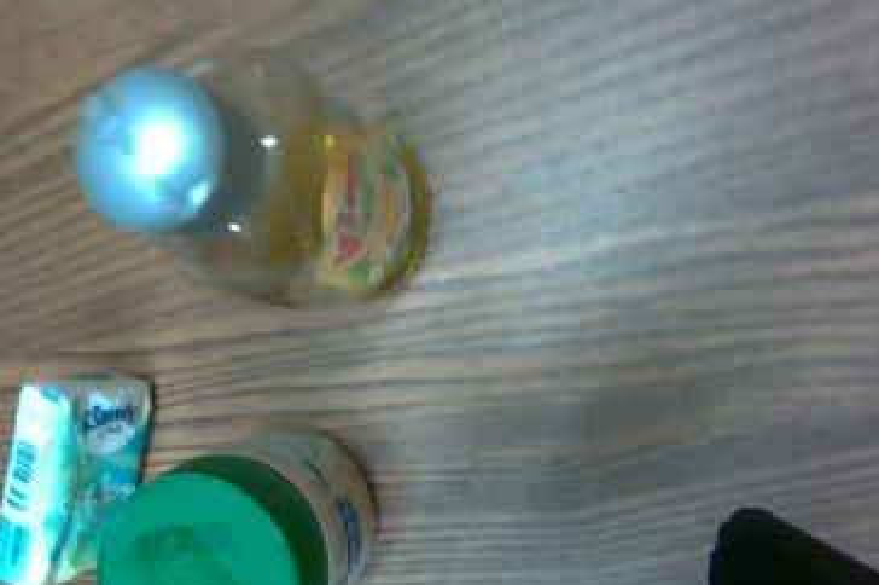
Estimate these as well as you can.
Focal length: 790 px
(1) Tell me if the fingertips are on the left or right side of the green-lidded jar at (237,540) as seen in the image.
Solution: right
(2) To get to the green-lidded jar, must the teal packet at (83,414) move right or left in the picture?
Solution: right
(3) Seen in this image, does the lid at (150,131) lie left or right of the gripper?
Solution: left
(4) Toward the lid: does the teal packet go closer to the camera or farther from the camera?
Solution: closer
(5) Image-space vertical direction needed to move the green-lidded jar onto the lid: up or down?
Solution: up
(6) The lid stays put while the green-lidded jar is moved to it. Is that move closer to the camera or farther from the camera?
Solution: closer
